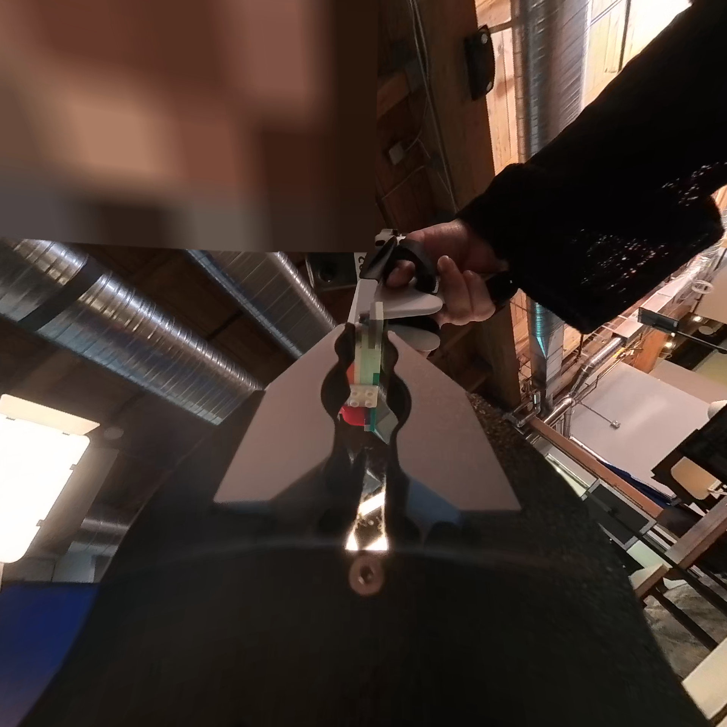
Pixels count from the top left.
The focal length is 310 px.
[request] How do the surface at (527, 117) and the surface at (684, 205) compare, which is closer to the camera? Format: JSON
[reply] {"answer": "surface at (684, 205)"}
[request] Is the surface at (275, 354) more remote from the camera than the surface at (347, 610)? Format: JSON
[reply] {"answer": true}
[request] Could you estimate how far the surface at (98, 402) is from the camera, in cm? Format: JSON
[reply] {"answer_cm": 240}
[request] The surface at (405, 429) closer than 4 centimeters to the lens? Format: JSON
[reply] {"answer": false}
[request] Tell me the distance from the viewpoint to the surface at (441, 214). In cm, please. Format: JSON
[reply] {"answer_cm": 297}
